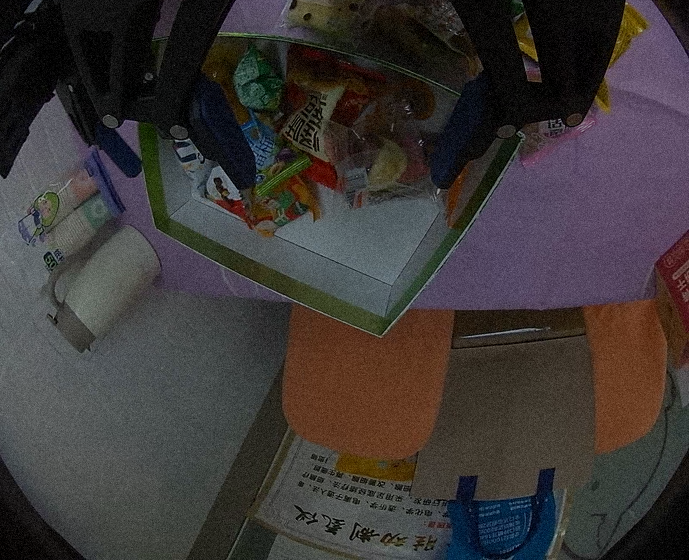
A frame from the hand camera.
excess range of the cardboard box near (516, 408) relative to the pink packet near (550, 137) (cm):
29
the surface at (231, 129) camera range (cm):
8
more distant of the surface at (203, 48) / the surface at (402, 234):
surface at (402, 234)
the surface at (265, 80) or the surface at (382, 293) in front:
surface at (265, 80)
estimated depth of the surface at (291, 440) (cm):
72
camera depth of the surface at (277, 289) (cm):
24
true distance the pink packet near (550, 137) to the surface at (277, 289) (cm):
25
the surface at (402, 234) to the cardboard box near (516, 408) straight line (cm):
48
